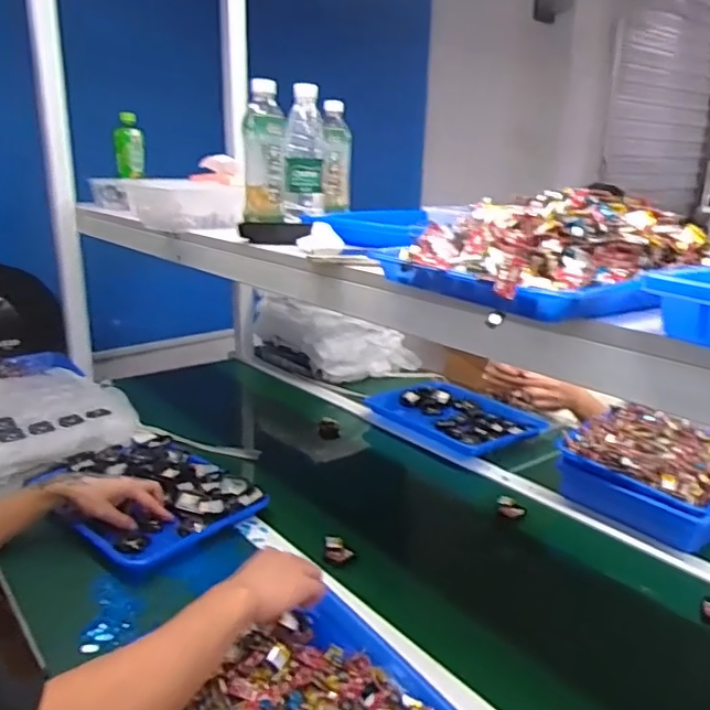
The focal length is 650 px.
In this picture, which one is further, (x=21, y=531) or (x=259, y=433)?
(x=259, y=433)

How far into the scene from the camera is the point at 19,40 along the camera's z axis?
2.061m

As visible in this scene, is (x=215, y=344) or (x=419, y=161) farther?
(x=419, y=161)

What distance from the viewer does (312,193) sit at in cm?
97.5

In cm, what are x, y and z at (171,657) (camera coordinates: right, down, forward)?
(-15.4, 25.4, 54.2)

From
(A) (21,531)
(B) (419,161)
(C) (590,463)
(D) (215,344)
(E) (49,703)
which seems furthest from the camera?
(B) (419,161)

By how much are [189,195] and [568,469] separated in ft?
2.378

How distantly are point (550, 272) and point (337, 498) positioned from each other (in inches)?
44.83

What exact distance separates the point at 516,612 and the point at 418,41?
2.091 metres

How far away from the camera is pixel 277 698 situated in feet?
1.957

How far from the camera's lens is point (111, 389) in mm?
1192

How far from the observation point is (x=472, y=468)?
1.157m

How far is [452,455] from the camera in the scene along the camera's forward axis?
1197mm

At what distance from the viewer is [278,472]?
65.56 inches

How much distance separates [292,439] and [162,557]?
938 mm

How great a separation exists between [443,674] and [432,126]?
7.871 ft

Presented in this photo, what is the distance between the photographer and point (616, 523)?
97.2 centimetres

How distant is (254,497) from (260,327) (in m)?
0.777

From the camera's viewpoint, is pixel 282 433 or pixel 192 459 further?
pixel 282 433

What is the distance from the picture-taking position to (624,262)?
52.8cm

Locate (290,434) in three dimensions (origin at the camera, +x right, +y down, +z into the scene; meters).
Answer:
(-0.179, 0.222, 1.788)

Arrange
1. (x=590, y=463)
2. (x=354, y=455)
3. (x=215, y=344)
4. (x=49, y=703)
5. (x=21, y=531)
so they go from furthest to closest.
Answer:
(x=215, y=344) → (x=354, y=455) → (x=590, y=463) → (x=21, y=531) → (x=49, y=703)

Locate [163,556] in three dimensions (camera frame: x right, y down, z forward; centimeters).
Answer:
(-25.3, 26.6, 85.3)
